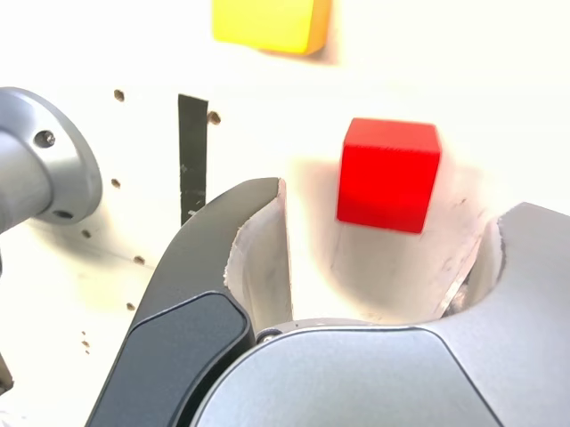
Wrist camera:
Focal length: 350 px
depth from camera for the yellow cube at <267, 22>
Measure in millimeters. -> roughly 131 millimeters
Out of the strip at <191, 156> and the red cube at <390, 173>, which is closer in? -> the red cube
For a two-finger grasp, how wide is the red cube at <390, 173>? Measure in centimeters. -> roughly 3.9 centimeters
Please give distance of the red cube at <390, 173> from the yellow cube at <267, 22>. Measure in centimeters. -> roughly 7.8 centimeters
